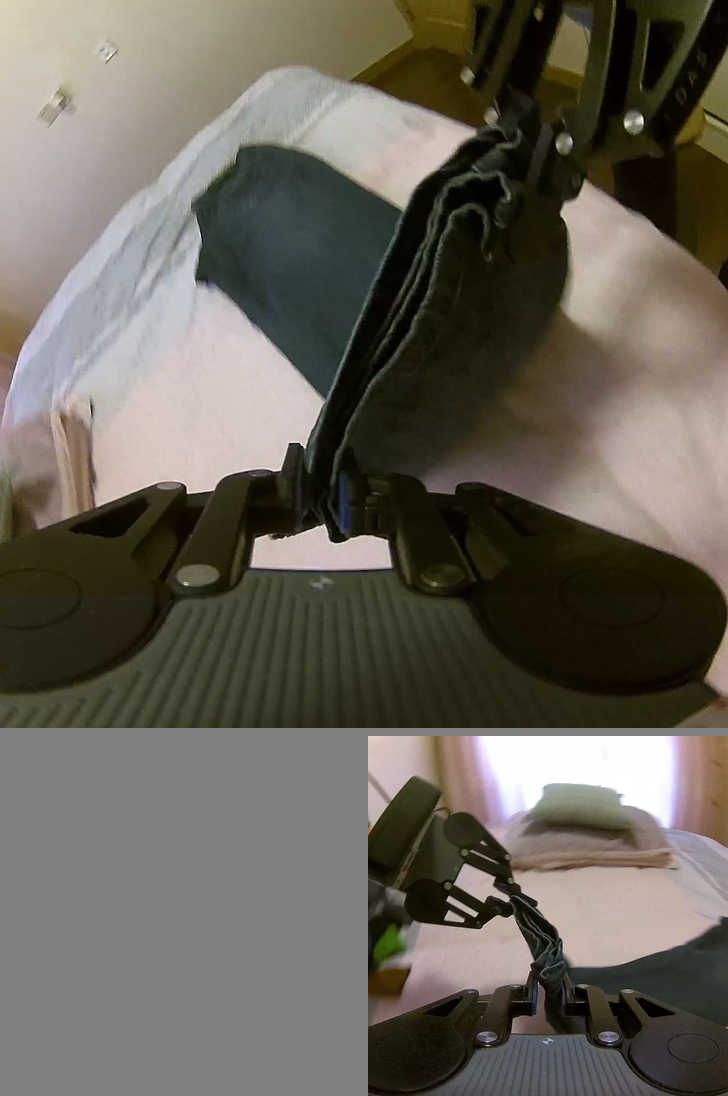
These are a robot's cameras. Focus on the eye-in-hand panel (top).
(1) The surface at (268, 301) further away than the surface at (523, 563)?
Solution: yep
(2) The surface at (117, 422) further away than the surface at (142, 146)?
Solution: nope
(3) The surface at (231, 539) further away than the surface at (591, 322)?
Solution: nope
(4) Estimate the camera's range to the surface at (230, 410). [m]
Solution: 0.485
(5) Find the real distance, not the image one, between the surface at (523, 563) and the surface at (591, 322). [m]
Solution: 0.322
